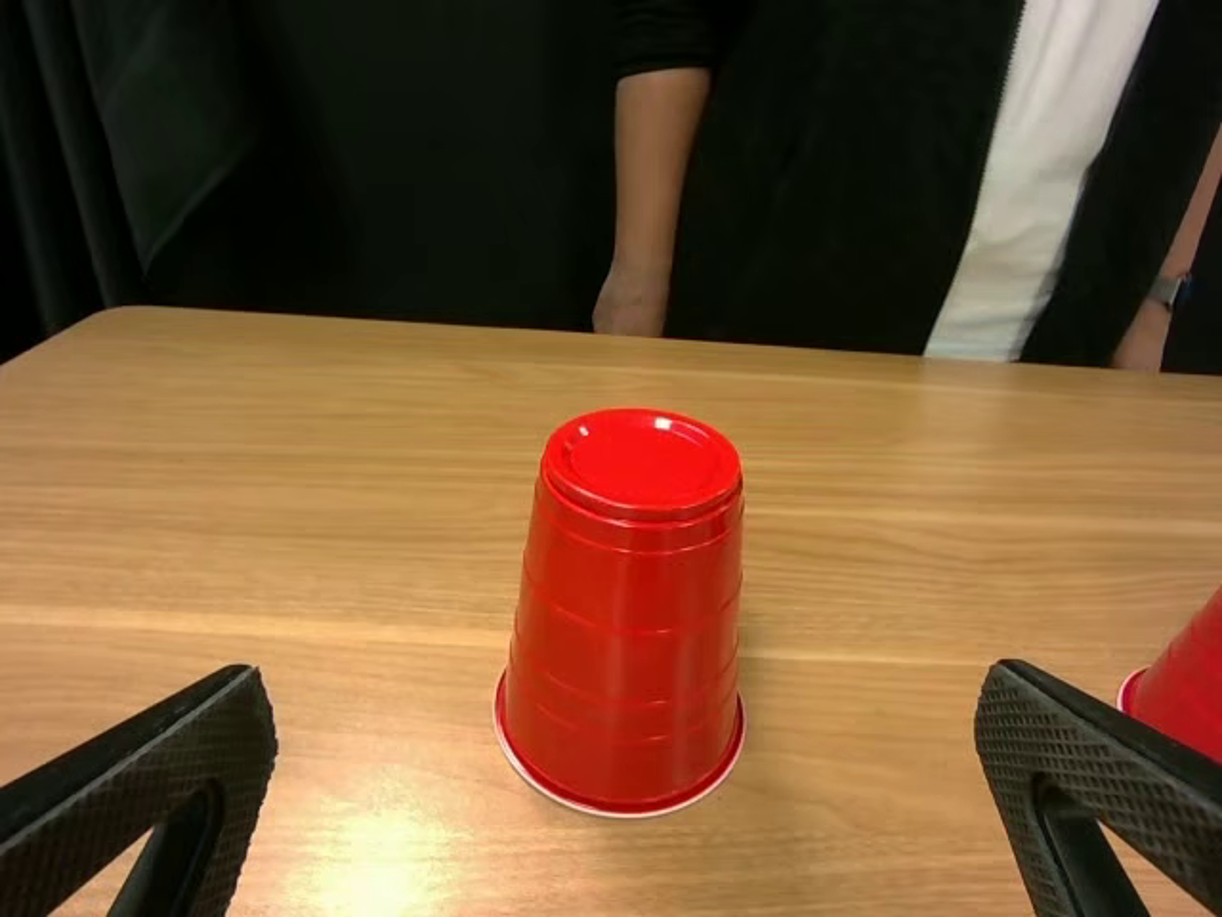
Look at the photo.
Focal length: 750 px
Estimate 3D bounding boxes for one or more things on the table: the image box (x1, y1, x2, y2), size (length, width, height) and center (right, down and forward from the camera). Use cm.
- red plastic cup: [495, 409, 743, 818]; [7.0, 7.0, 11.3]; [0.5, 5.6, 24.5] cm

